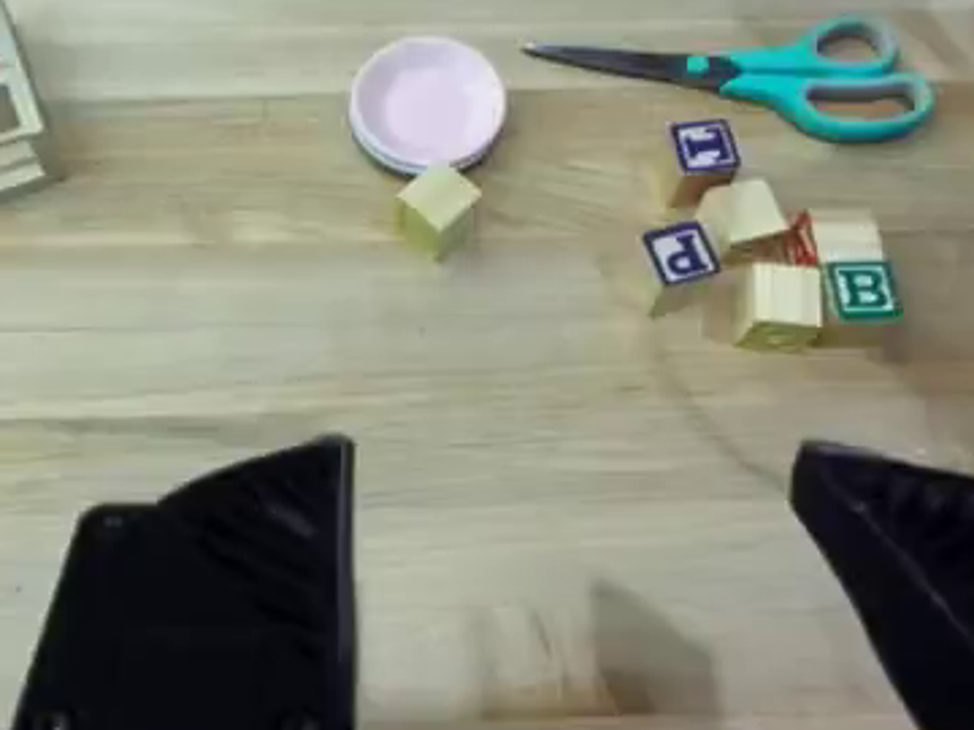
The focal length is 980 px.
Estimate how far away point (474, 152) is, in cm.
50.0
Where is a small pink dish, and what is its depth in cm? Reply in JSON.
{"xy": [426, 90], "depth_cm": 52.7}
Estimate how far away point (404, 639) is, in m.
0.42
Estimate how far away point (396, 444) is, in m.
0.46
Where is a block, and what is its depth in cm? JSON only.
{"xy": [436, 201], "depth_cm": 47.1}
